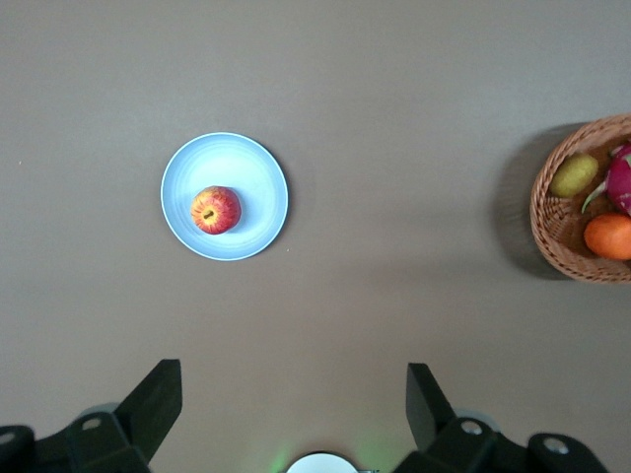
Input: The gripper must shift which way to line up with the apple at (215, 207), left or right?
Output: left
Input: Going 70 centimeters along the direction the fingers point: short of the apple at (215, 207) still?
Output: nope
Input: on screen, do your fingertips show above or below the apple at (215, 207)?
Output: below
